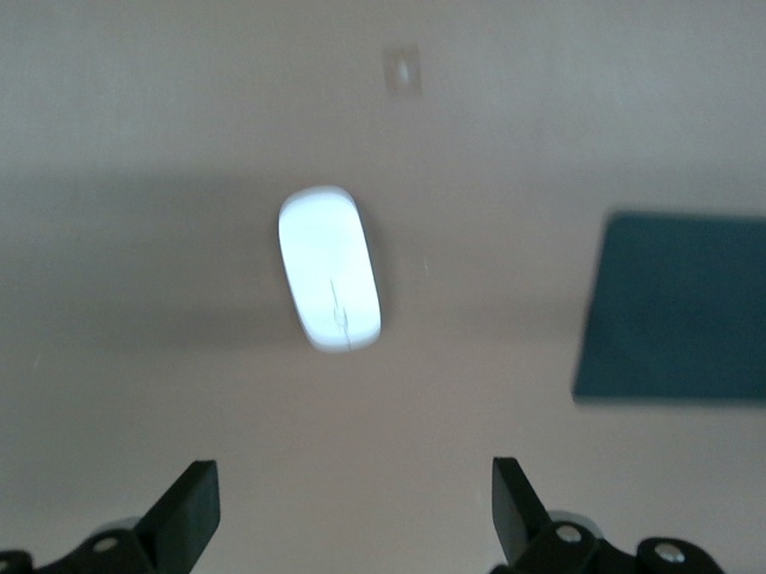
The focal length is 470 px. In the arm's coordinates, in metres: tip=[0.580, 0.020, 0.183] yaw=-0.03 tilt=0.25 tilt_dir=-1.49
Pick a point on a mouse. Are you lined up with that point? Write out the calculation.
Mouse: pixel (329, 284)
Going straight down, the gripper lands at: (364, 293)
Gap right in the picture ~ -0.025 m
Gap up in the picture ~ 0.009 m
Picture right, in the arm's axes = (cos(yaw), sin(yaw)) = (cos(-0.03), sin(-0.03)) = (1.000, -0.030)
Picture up, in the arm's axes = (-sin(yaw), cos(yaw)) = (0.030, 1.000)
Move = gap right * picture right + gap up * picture up = -0.025 * (1.000, -0.030) + 0.009 * (0.030, 1.000) = (-0.025, 0.010) m
Target = tip + move = (0.580, 0.020) + (-0.025, 0.010) = (0.555, 0.030) m
Distance to move = sqrt((-0.025)**2 + 0.010**2) = 0.027 m
Lined up (within 0.02 m)? 0.027 >= 0.02, so no
